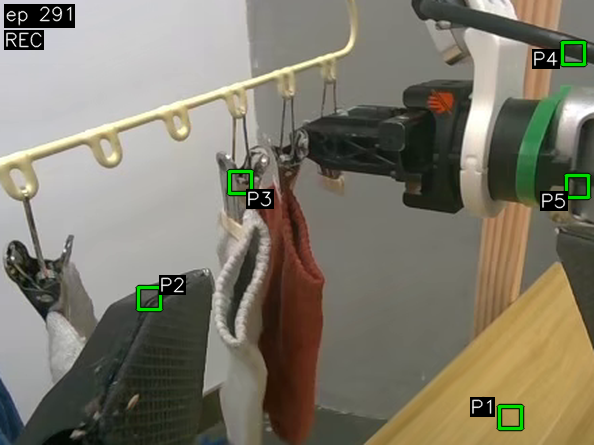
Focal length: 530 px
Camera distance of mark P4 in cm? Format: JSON {"estimate_cm": 17.7}
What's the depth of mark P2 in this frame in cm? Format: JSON {"estimate_cm": 8.7}
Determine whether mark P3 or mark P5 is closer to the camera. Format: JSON {"estimate": "mark P5"}
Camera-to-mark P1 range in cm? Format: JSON {"estimate_cm": 38.6}
